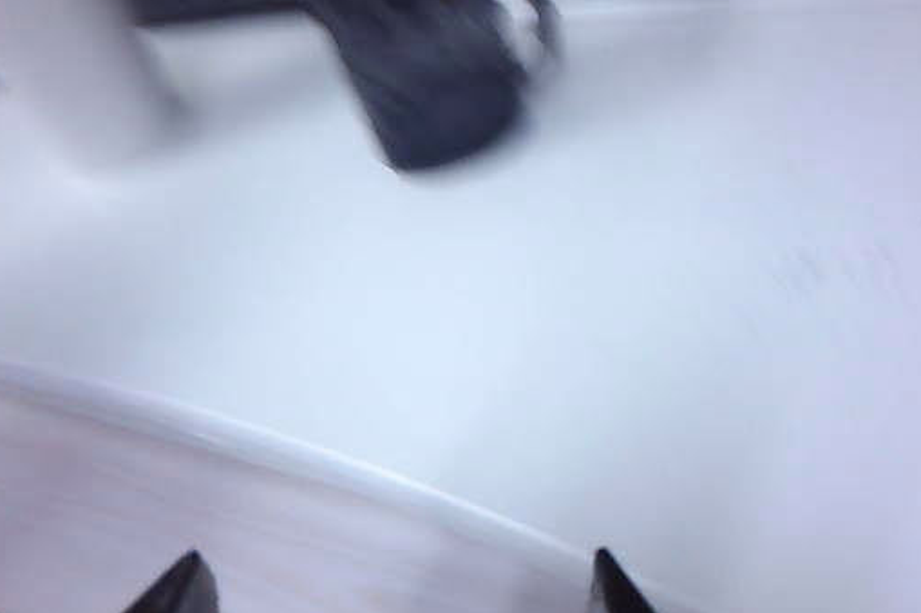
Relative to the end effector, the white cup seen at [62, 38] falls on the left.
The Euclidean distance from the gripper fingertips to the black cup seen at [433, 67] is 27 centimetres.
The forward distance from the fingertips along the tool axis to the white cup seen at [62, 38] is 34 centimetres.
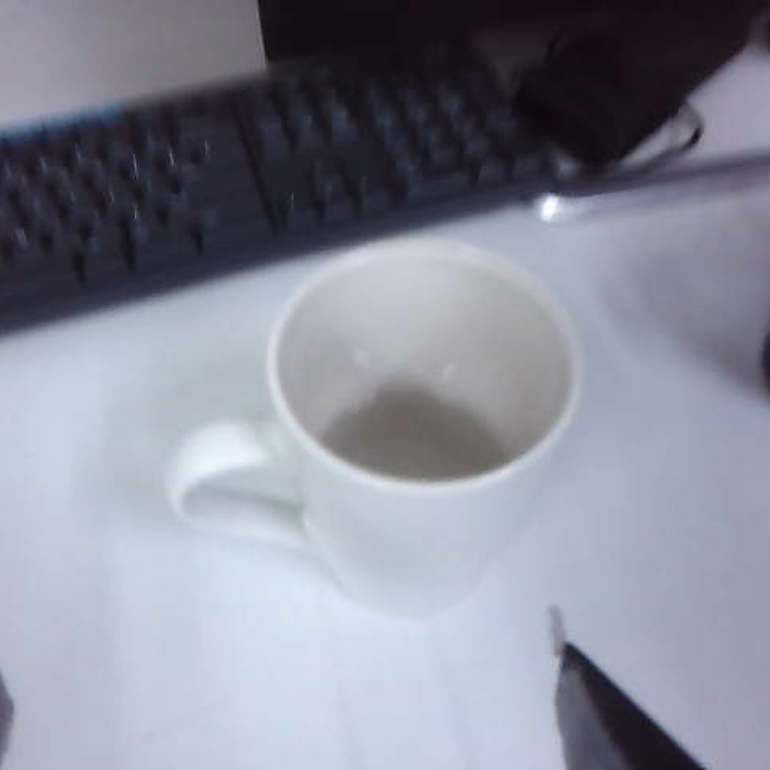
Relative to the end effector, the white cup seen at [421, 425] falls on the right.
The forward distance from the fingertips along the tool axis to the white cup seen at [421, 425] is 18 centimetres.
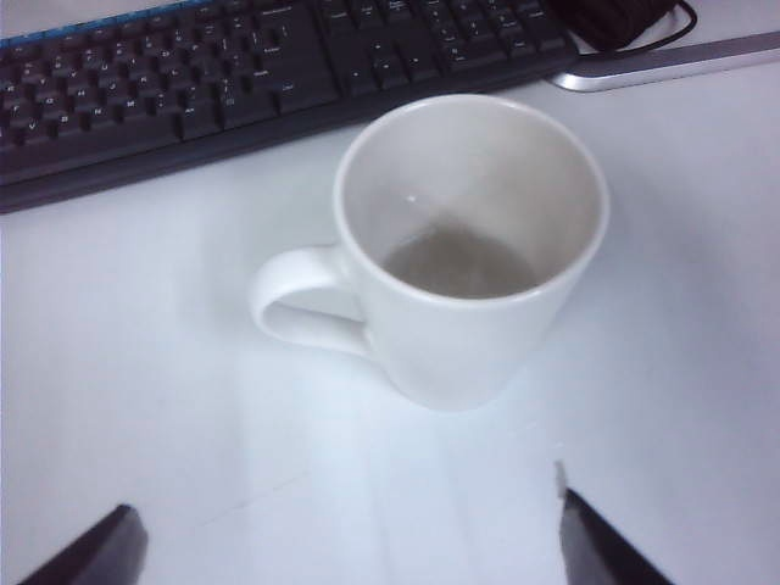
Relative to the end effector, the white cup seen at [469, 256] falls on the right.
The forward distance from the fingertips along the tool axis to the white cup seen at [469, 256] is 17 centimetres.
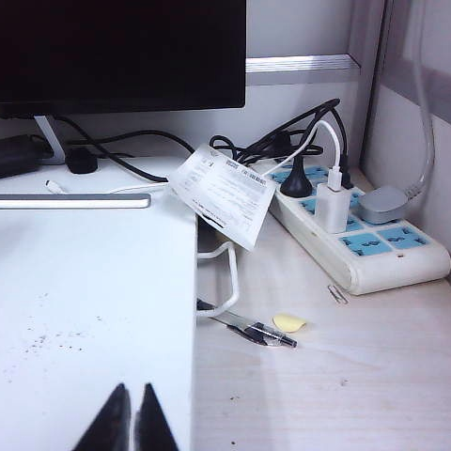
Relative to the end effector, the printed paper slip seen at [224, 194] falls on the right.
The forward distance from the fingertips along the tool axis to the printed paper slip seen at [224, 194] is 33 centimetres.
